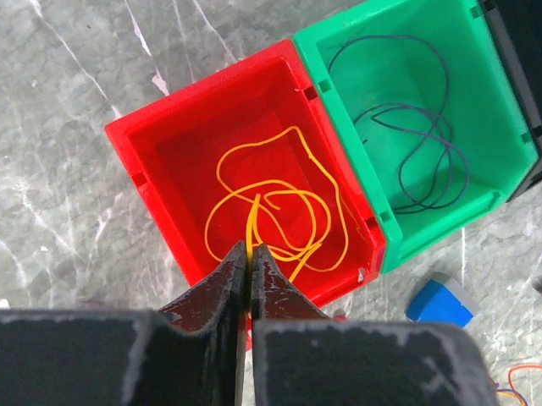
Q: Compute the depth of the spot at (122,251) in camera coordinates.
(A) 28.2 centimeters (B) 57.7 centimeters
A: (A)
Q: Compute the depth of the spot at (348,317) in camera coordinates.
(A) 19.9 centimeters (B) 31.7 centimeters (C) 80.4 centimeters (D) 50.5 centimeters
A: (B)
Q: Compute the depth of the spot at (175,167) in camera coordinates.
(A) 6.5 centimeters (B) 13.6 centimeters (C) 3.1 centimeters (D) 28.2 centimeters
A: (D)
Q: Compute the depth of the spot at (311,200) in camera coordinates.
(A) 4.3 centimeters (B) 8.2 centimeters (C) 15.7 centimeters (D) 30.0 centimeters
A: (D)
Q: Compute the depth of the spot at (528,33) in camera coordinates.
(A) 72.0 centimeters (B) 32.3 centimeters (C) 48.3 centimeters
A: (B)
